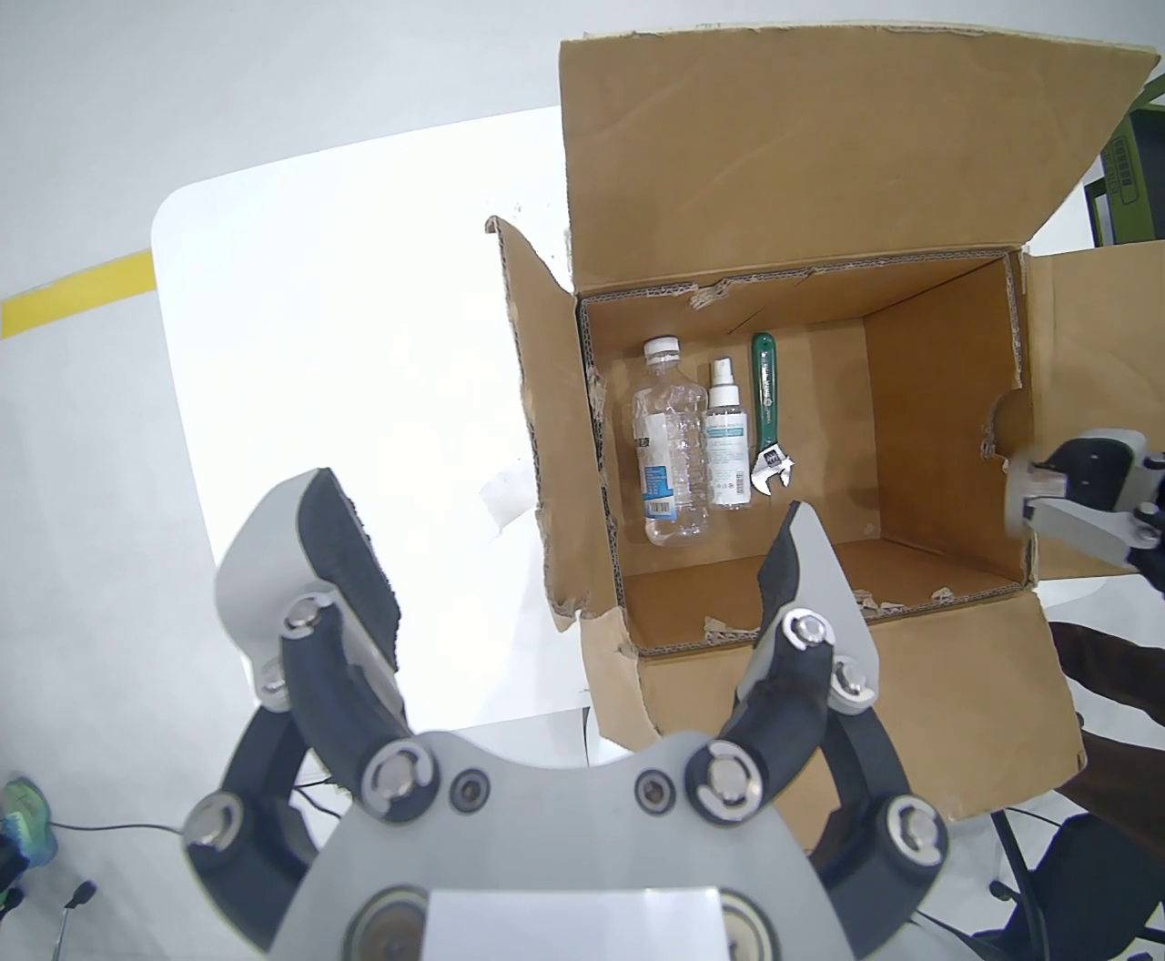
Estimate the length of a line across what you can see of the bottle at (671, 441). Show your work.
True size ≈ 5.9 cm
Endpoints: (635, 441), (702, 441)
Size in pixels = 702 − 635 = 67 px
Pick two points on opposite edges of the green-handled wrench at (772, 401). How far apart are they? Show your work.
True size ≈ 13.5 cm
Endpoints: (772, 476), (773, 338)
Size in pixels = √((773 − 772)² + (476 − 338)²) = 138 px
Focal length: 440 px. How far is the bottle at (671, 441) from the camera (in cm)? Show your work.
Depth = focal length × true size ÷ size in pixels = 440 × 5.9 ÷ 67 = 38.7 cm
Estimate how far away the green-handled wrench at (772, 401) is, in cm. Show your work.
Depth = focal length × true size ÷ size in pixels = 440 × 13.5 ÷ 138 = 43.0 cm
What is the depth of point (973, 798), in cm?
24.1
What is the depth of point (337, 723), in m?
0.071
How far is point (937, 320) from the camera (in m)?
0.342
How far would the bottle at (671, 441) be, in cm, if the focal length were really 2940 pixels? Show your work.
Depth = focal length × true size ÷ size in pixels = 2940 × 5.9 ÷ 67 = 258.9 cm
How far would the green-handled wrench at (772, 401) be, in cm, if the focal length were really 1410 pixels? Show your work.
Depth = focal length × true size ÷ size in pixels = 1410 × 13.5 ÷ 138 = 137.9 cm
